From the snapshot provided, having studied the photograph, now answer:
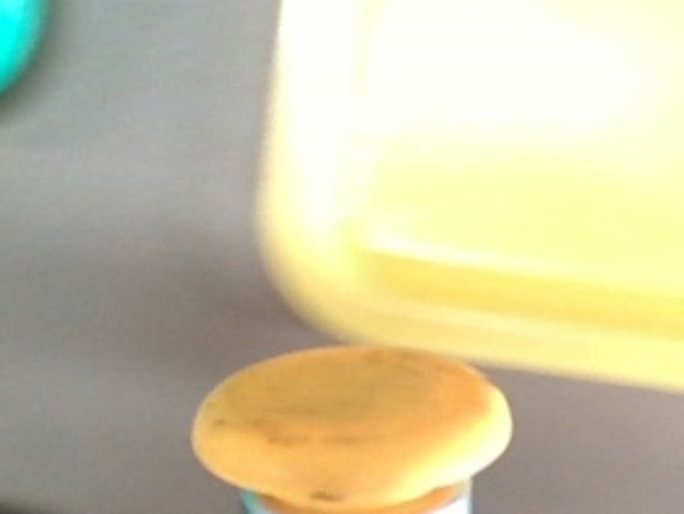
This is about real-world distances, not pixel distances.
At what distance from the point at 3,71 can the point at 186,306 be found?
0.080 metres

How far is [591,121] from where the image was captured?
11.97 inches

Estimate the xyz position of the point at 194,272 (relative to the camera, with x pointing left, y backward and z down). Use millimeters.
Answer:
(43, -308, 5)

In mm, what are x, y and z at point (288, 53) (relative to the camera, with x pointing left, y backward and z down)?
(13, -277, -53)

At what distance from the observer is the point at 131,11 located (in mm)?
301

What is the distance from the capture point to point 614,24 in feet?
0.989

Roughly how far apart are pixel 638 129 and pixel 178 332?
0.496 feet

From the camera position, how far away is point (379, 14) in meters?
0.298

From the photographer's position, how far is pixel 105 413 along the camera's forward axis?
0.311m

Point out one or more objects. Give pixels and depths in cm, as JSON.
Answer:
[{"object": "yellow-orange button", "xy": [351, 423], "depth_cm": 12.9}]

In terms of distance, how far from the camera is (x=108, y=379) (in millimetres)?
310

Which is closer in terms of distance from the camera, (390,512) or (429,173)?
(390,512)

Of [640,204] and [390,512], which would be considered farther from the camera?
[640,204]

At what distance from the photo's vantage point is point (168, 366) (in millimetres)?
310

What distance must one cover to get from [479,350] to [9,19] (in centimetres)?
15.3

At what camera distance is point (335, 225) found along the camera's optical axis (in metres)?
0.288

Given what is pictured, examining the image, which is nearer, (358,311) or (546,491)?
(358,311)

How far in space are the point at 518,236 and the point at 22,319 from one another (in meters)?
0.150
